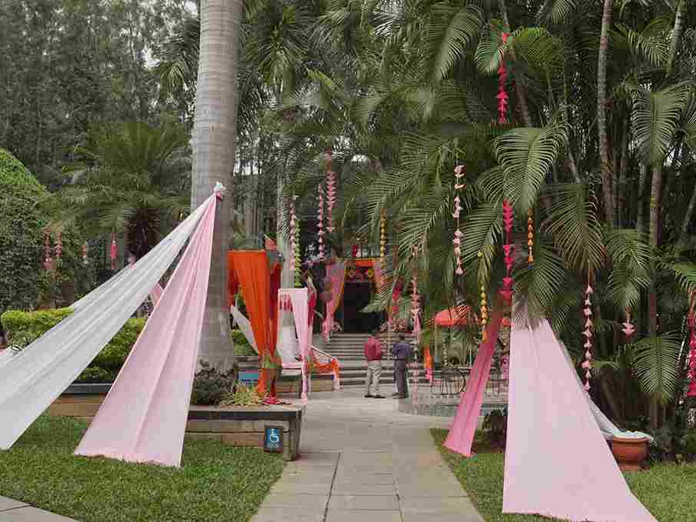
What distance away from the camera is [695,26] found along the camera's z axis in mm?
10089

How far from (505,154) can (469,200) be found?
1084 mm

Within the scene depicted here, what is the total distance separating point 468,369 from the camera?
20519 millimetres

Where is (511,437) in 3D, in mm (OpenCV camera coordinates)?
(1518, 1644, 7614)

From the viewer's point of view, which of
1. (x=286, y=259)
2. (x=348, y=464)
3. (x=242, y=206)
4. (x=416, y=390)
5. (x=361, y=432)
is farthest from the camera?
(x=242, y=206)

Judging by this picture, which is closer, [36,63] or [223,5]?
[223,5]

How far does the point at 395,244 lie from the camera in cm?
1123

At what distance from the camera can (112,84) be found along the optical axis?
29.4m

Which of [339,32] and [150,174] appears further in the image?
[150,174]

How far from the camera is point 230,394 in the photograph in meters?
10.2

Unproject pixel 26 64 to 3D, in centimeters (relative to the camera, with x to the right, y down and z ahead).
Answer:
(-1110, -678, 2787)

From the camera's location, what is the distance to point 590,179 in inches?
412

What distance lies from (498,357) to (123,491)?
795cm

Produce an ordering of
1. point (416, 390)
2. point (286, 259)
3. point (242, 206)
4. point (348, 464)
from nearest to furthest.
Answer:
point (348, 464), point (416, 390), point (286, 259), point (242, 206)

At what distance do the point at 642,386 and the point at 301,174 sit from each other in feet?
22.0

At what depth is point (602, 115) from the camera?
32.4ft

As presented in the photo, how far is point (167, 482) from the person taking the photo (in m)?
7.21

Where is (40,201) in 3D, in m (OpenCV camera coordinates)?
(-7.54, -1.45, 19.80)

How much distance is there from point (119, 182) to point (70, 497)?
13.0m

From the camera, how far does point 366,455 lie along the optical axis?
10.4m

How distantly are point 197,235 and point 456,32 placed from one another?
3881 mm

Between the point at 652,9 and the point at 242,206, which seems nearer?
the point at 652,9

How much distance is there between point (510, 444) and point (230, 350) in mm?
4624
